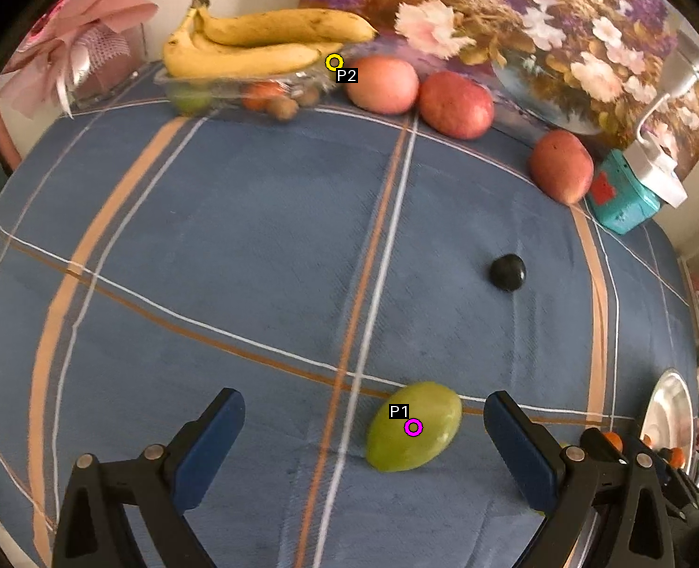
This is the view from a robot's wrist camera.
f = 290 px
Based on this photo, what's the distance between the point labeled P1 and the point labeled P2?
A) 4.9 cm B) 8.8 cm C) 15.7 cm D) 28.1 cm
D)
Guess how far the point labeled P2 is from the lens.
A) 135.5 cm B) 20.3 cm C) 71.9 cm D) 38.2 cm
B)
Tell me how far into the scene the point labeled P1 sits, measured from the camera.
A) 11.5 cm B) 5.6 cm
A)
